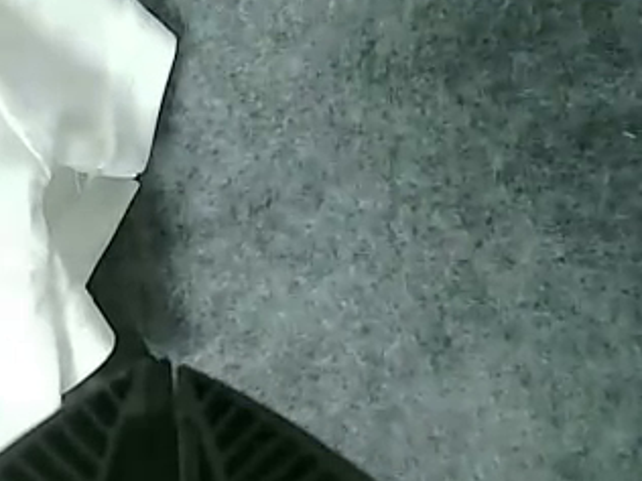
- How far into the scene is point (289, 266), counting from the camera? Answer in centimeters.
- 26.8 cm
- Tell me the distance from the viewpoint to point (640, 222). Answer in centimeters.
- 26.0 cm
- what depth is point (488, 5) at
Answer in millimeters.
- 263 mm
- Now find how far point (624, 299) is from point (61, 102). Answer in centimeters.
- 16.0 cm
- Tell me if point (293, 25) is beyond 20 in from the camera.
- no
